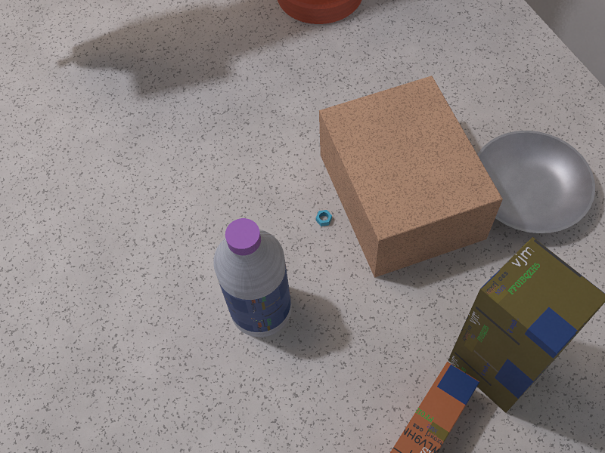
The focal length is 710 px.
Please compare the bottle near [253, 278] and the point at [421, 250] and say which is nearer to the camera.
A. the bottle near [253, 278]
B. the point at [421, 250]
A

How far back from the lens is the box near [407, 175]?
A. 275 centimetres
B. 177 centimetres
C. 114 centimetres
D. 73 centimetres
D

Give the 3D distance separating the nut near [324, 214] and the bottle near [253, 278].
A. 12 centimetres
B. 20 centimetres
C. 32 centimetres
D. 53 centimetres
B

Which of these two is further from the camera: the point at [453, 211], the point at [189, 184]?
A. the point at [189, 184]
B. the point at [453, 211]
A

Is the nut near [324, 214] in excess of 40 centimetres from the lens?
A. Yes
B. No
A

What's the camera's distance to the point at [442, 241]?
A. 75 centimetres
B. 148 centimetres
A

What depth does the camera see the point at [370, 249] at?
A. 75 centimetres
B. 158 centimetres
A

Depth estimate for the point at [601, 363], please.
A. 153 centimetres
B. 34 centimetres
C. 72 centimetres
C

